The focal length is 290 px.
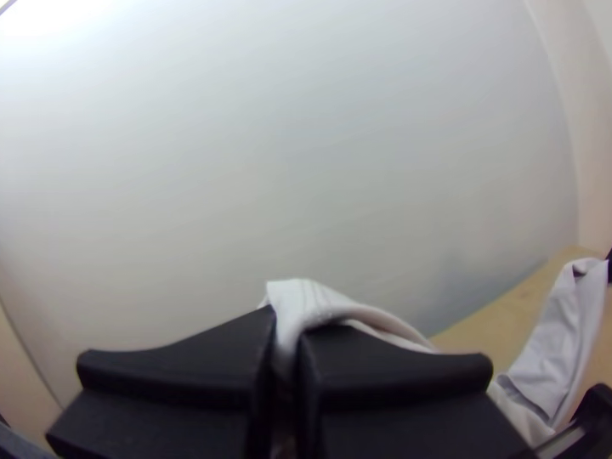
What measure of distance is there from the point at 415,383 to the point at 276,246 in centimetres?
52.5

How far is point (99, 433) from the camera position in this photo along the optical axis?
0.087 ft

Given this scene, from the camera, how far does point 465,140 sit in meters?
0.595

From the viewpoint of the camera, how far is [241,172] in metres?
0.524

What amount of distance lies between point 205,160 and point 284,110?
17.4 cm

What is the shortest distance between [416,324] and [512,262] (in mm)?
353

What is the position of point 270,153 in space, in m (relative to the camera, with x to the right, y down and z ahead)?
(-0.064, -0.141, 0.528)

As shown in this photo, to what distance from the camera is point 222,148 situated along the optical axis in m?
0.510

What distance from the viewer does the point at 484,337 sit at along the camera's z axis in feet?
1.498

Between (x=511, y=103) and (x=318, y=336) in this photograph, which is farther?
(x=511, y=103)

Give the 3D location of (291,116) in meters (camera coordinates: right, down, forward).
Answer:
(-0.024, -0.212, 0.523)

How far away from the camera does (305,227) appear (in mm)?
563

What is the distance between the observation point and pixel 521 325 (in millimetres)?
436

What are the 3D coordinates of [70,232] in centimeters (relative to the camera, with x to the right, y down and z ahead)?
(-49.5, 0.4, 47.5)

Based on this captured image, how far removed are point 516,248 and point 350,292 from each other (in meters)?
0.517

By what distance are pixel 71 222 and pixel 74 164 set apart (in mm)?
123

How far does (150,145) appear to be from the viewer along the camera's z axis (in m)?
0.483

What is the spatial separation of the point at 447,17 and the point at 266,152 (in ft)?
1.957

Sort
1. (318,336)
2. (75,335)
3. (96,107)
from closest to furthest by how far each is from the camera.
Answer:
(318,336) → (96,107) → (75,335)

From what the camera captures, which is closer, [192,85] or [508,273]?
[192,85]

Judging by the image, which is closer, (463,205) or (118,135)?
(118,135)

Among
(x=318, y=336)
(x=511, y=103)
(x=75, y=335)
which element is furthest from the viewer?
(x=511, y=103)

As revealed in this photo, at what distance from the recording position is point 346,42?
1.682ft
